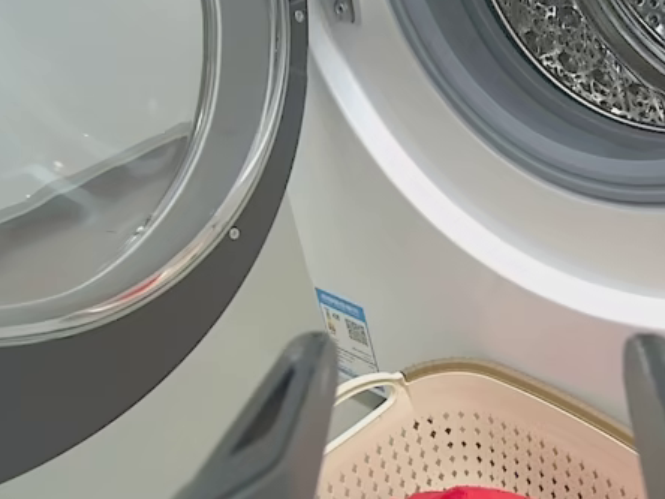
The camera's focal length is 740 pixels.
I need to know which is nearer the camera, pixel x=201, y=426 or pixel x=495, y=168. Pixel x=495, y=168
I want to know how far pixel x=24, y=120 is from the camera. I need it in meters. 0.39 m
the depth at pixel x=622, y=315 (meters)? 0.43 m
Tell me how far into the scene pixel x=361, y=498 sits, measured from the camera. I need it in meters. 0.54 m
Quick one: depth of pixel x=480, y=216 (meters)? 0.51 m
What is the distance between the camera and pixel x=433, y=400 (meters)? 0.56 m
